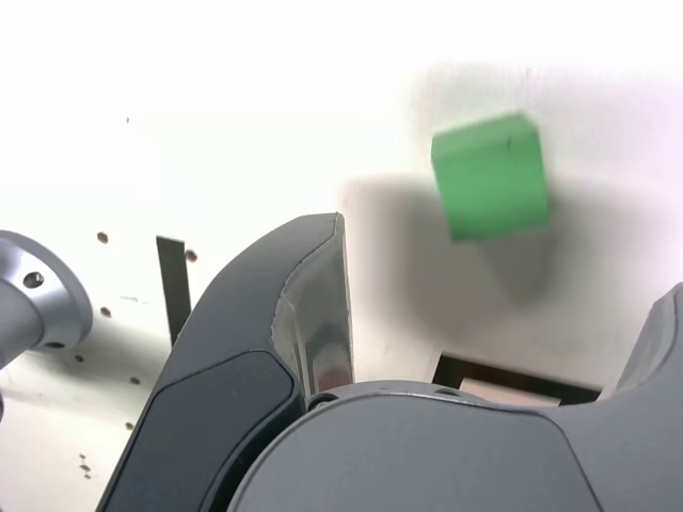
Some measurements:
Operator: which of the black strip at pixel (171, 286) and the green cube at pixel (493, 175) does the camera see from farther away
Tell me briefly.
Robot: The black strip sits farther back.
Operator: Is the point at (179, 322) more remote from the camera than the point at (622, 292)? True or false?
Robot: True
Operator: The point at (233, 178): more than 13 cm from the lens or not? True or false?
Robot: True
